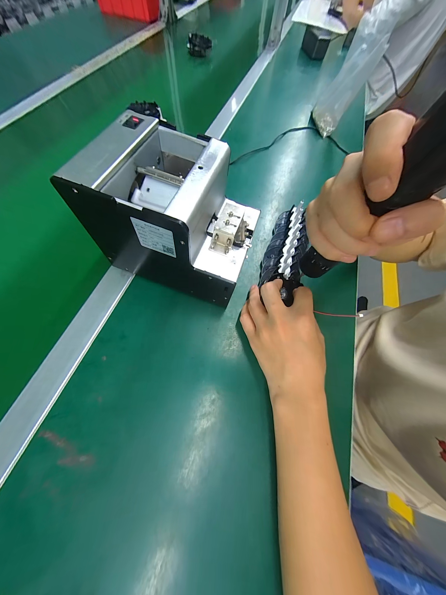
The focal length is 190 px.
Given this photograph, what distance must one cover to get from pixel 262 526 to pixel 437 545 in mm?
507

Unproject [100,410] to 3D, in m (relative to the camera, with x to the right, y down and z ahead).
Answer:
(-0.139, 0.128, 0.217)

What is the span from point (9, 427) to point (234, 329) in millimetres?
270

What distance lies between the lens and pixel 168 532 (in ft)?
0.610

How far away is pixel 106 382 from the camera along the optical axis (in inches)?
8.98

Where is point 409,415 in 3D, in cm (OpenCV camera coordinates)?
(21.0, 13.2, 21.4)

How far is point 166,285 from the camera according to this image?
275mm

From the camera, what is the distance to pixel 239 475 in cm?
20.9

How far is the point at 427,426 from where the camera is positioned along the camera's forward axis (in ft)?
0.645

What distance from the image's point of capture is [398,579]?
0.289 metres

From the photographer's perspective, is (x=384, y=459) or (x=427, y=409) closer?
(x=427, y=409)

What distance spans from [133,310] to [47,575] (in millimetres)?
243

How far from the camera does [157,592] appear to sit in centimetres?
16.9

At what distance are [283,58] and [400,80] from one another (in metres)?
0.748

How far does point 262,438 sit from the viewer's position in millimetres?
221

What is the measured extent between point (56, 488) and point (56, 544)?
41mm

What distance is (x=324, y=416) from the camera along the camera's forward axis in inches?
7.35

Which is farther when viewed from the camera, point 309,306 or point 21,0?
point 21,0

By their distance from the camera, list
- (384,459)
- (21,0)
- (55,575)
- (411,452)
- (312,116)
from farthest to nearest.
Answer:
(21,0) > (312,116) > (384,459) > (411,452) > (55,575)

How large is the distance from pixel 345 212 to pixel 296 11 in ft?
5.495

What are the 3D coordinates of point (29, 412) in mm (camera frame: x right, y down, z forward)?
(-212, 126, 208)

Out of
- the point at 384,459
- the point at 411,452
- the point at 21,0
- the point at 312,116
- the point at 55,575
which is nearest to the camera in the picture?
the point at 55,575

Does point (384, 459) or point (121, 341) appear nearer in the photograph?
point (121, 341)
